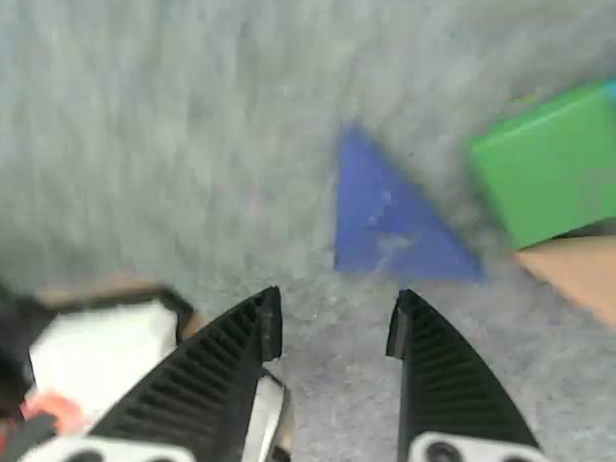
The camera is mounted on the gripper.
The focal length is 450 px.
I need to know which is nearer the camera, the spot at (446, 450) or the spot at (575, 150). the spot at (446, 450)
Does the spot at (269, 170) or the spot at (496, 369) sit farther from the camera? the spot at (496, 369)
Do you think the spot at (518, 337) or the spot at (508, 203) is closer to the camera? the spot at (508, 203)
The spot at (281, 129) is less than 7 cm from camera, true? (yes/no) no
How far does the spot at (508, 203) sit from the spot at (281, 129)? 6.9 cm
